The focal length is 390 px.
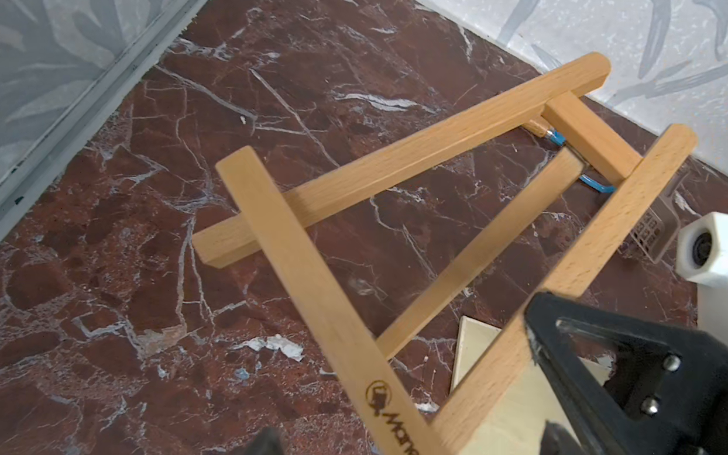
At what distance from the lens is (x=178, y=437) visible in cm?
30.3

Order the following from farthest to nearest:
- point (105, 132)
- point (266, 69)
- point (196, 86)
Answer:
1. point (266, 69)
2. point (196, 86)
3. point (105, 132)

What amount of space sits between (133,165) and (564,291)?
359 mm

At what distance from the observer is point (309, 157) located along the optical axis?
0.41 meters

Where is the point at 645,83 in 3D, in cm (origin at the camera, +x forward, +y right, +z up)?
(55.1, 42.9, 20.5)

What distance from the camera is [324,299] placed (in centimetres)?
16.5

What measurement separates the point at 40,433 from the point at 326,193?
0.843 ft

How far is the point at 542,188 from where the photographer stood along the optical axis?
21.6cm

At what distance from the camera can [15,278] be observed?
319 millimetres

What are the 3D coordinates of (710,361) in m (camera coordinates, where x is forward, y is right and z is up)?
(0.152, 0.148, -0.054)

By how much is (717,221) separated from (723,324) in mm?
49

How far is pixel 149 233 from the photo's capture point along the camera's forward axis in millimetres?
351

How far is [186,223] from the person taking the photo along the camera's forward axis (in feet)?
1.18

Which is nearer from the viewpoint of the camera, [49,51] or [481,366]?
[481,366]

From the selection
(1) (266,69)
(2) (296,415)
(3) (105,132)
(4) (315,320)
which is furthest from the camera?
(1) (266,69)

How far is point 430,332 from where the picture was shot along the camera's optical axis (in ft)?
1.22

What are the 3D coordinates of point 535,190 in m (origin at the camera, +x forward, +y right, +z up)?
(0.216, 0.099, 0.020)

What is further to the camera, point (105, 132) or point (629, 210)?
point (105, 132)

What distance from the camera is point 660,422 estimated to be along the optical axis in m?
0.15

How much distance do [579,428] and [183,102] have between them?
0.41m

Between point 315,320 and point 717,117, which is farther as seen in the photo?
point 717,117

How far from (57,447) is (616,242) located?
0.37 meters

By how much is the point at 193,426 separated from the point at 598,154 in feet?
1.08
